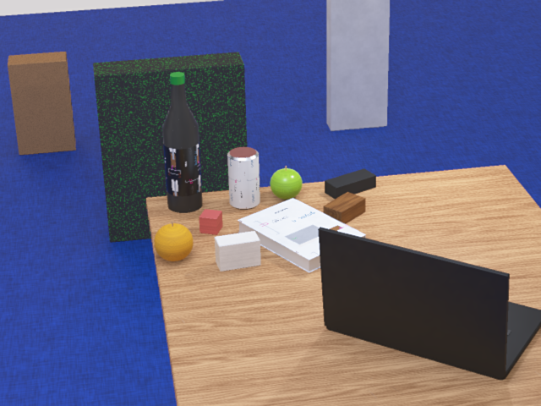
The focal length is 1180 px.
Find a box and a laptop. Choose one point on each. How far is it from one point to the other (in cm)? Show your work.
Box: at (350, 183), depth ≈ 257.2 cm
Laptop: at (423, 304), depth ≈ 196.1 cm
Offset across the image ≈ 22.5 cm
Depth offset = 257.2 - 196.1 = 61.1 cm
Distance = √(offset across the image² + depth offset²) = √(22.5² + 61.1²) = 65.1 cm
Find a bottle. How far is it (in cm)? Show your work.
Location: (182, 151)
Opposite edges: (176, 72), (185, 212)
Size in pixels = √((185 - 176)² + (212 - 72)²) = 140 px
Real size ≈ 30.6 cm
Depth = focal length × real size / size in pixels = 1180 × 30.6 / 140 = 257.9 cm
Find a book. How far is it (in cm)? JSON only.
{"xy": [293, 232], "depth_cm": 237.9}
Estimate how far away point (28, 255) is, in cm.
423.1
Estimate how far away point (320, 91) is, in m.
5.591
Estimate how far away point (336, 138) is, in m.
5.098
